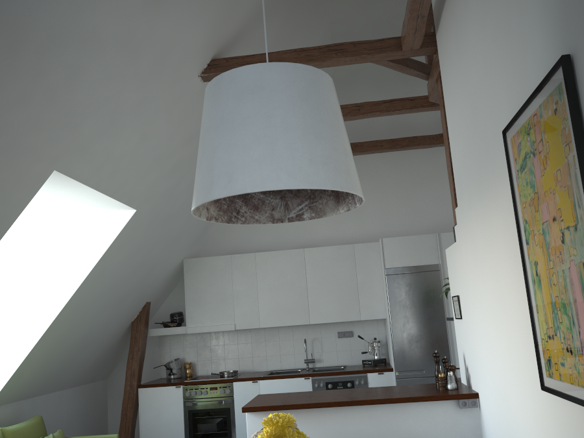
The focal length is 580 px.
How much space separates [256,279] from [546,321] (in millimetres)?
4831

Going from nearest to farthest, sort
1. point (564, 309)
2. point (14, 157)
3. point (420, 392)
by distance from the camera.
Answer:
point (564, 309) → point (14, 157) → point (420, 392)

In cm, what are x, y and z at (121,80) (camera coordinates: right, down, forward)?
(-112, -91, 377)

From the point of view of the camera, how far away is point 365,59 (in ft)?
14.9

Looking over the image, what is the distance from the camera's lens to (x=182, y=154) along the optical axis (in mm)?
5243

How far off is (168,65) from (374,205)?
154 inches

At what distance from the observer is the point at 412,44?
14.3ft

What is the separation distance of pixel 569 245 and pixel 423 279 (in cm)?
446

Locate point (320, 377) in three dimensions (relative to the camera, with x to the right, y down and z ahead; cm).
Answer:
(31, 176, 639)

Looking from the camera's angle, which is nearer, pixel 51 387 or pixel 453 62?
pixel 453 62

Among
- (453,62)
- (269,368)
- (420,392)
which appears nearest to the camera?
(453,62)

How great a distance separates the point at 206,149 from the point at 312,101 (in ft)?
1.43

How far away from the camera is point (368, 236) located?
24.1 ft

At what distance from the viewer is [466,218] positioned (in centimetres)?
386

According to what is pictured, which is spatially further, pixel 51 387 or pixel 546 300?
pixel 51 387

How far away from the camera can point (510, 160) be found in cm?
264

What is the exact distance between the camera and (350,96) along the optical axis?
7.69m

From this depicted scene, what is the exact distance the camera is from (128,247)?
549 centimetres

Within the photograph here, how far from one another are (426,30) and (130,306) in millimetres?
4269

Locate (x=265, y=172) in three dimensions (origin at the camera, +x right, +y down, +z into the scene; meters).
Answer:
(-0.09, -0.16, 2.01)

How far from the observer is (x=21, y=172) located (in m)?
3.47

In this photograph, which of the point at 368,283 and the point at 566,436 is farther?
the point at 368,283

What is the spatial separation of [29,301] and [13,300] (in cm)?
16
